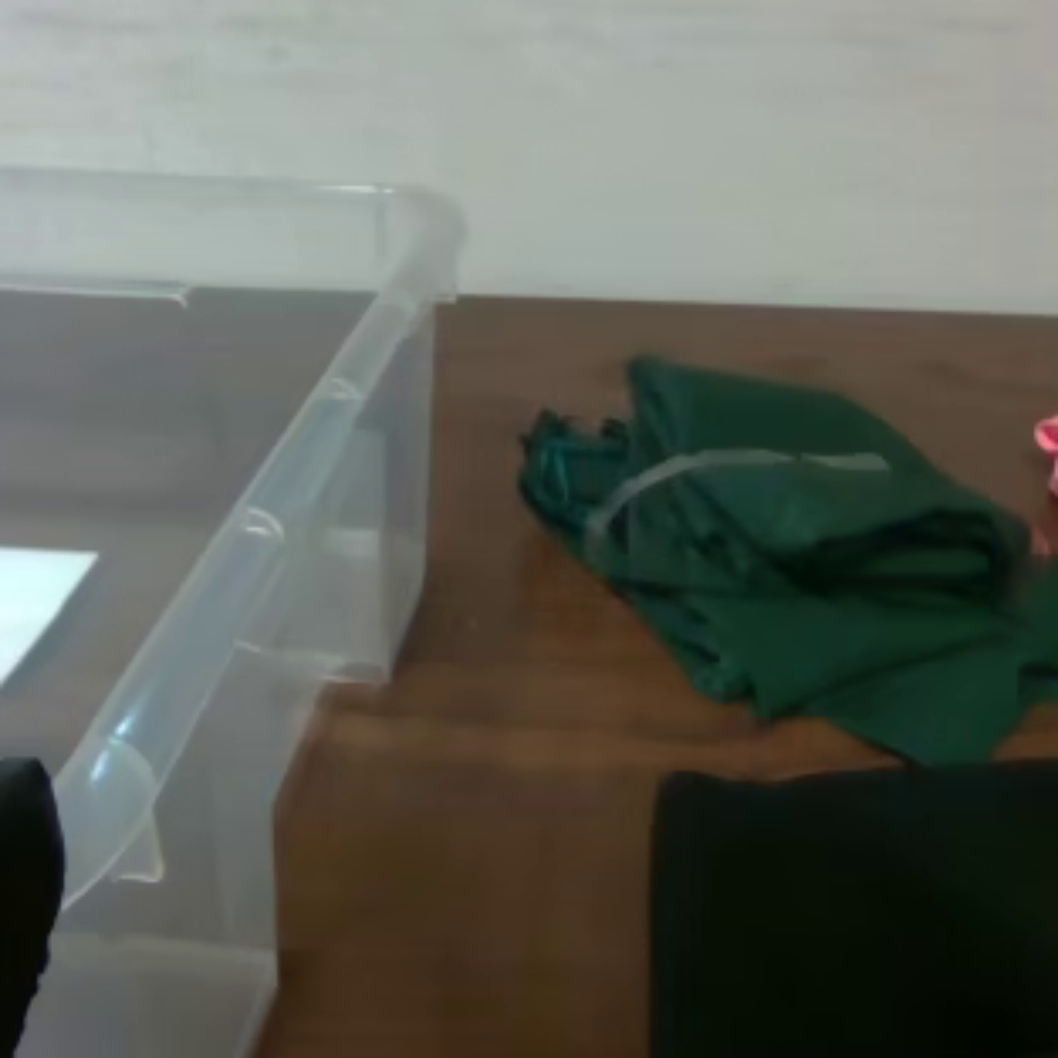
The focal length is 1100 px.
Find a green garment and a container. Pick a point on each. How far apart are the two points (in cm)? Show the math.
Green garment: at (850, 596), depth ~ 35.1 cm
Container: at (82, 363), depth ~ 37.9 cm
Offset in the image plane ~ 27.1 cm
Depth offset = 37.9 - 35.1 = 2.8 cm
Distance = sqrt(offset in the image plane**2 + depth offset**2) = sqrt(27.1**2 + 2.8**2) = 27.2 cm
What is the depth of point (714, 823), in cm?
29.7
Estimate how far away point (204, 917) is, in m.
0.254
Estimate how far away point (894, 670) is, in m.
0.345
